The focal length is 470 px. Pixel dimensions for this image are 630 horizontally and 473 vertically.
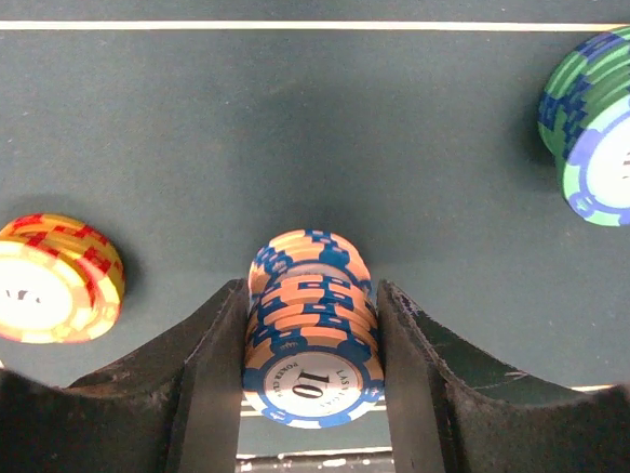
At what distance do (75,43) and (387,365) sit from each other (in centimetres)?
10.6

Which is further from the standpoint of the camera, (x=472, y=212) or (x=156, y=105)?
(x=472, y=212)

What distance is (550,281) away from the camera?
17.0 cm

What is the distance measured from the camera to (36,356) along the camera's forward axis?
0.179 m

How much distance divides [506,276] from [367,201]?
0.201 feet

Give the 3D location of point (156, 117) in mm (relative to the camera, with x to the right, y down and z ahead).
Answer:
(-43, -32, 128)

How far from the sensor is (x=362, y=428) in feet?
0.711

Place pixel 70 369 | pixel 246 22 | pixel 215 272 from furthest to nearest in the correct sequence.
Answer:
1. pixel 70 369
2. pixel 215 272
3. pixel 246 22

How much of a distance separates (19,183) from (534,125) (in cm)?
15.1

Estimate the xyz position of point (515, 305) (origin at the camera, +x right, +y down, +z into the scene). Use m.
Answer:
(0.076, 0.026, 0.176)

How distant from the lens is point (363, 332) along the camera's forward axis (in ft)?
0.385

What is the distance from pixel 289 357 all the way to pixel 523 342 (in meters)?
0.120

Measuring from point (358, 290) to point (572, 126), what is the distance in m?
0.069

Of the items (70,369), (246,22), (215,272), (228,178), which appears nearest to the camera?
(246,22)

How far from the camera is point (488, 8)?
0.116m

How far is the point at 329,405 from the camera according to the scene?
12.0 cm

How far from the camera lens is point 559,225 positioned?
0.156 m

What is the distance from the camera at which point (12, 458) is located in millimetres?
31

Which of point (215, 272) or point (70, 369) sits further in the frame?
point (70, 369)

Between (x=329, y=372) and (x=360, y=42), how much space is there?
83 mm

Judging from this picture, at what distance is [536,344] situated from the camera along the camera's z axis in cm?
19.0

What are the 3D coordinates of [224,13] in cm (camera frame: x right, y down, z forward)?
(-2.2, -5.4, 11.4)

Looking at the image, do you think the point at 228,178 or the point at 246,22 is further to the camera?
the point at 228,178
